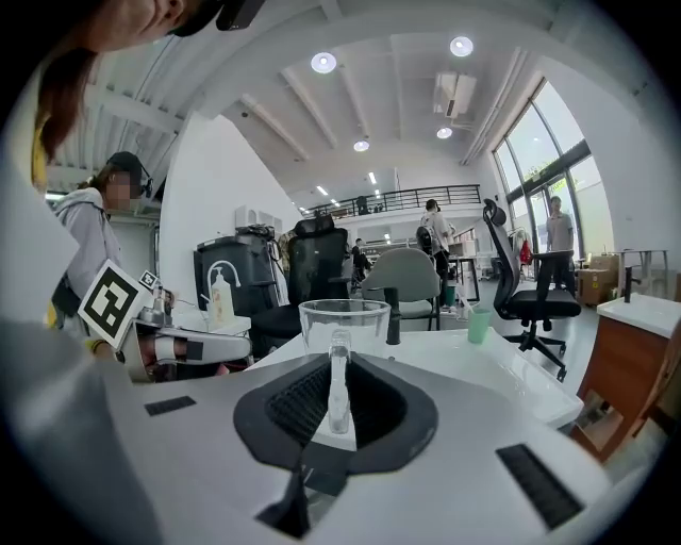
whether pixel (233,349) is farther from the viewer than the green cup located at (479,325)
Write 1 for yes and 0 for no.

0

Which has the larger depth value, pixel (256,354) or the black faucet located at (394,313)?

Pixel (256,354)

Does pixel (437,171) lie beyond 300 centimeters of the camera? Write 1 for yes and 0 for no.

1

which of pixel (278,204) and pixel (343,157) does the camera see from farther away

Pixel (343,157)

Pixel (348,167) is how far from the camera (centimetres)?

Around 546.7 centimeters

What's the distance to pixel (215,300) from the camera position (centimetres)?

Around 70.7 centimeters

